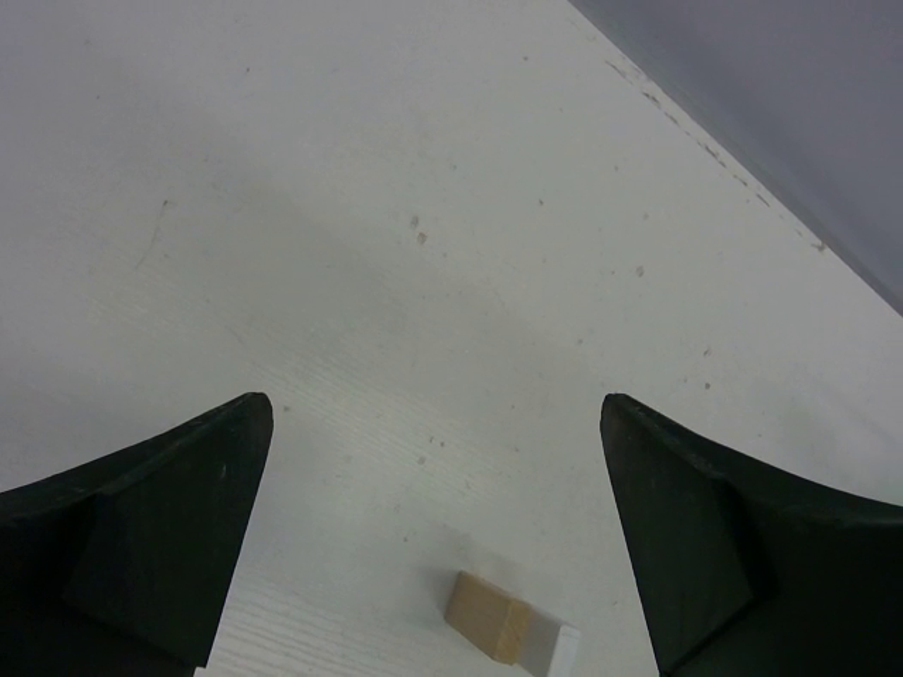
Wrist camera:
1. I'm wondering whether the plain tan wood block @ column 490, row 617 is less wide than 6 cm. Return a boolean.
True
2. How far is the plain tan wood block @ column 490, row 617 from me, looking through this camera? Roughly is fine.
11 in.
